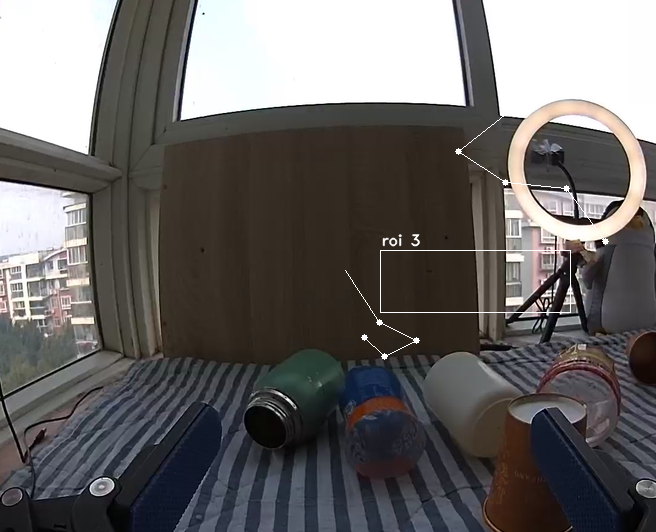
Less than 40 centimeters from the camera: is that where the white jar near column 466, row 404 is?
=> yes
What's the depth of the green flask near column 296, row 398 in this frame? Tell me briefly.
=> 32.1 centimeters.
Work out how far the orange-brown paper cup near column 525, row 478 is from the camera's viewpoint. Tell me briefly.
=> About 16.6 centimeters.
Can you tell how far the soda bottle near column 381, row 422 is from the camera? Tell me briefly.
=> Somewhere near 26.4 centimeters.
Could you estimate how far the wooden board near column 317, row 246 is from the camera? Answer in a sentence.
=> Its depth is about 60.4 centimeters.
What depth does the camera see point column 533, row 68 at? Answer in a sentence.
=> I'd say 64.4 centimeters.
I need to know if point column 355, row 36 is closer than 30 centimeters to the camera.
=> no
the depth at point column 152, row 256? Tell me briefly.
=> 71.5 centimeters, roughly.
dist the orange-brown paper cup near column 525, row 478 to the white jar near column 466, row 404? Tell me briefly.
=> Just about 11.0 centimeters.
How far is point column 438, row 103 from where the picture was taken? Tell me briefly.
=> Roughly 63.6 centimeters from the viewpoint.
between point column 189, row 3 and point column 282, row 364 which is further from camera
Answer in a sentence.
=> Point column 189, row 3, it's more distant.
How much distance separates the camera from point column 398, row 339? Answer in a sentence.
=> It's roughly 58.9 centimeters from the lens.
